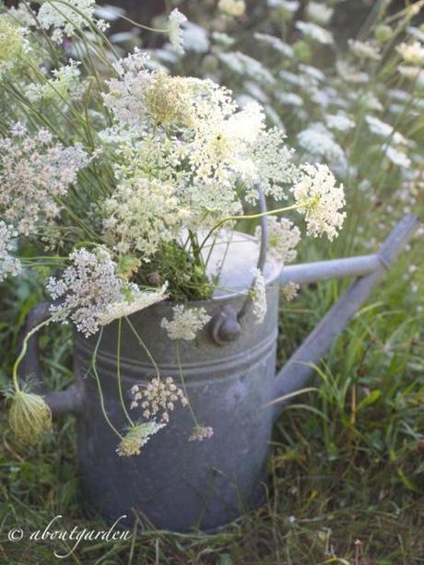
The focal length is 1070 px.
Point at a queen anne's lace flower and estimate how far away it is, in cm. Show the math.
Position in the image: (86, 289)
Endpoints: (74, 323), (102, 249)
Span in pixels = sqrt((102 - 74)**2 + (323 - 249)**2) = 79 px
Actual span ~ 7.3 cm
Distance = focal length * actual span / span in pixels = 1070 * 7.3 / 79 = 98.9 cm
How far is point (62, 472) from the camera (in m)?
1.39
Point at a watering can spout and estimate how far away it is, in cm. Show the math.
Position in the image: (340, 308)
Endpoints: (272, 404), (408, 214)
Span in pixels = sqrt((408 - 272)**2 + (404 - 214)**2) = 234 px
Actual span ~ 30.3 cm
Distance = focal length * actual span / span in pixels = 1070 * 30.3 / 234 = 138.6 cm
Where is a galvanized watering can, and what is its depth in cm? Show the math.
Position in the image: (210, 392)
Endpoints: (83, 500), (409, 215)
Span in pixels = sqrt((409 - 83)**2 + (500 - 215)**2) = 433 px
Actual span ~ 50.6 cm
Distance = focal length * actual span / span in pixels = 1070 * 50.6 / 433 = 125.0 cm
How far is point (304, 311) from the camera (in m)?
1.57
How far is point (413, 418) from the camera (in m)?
1.41
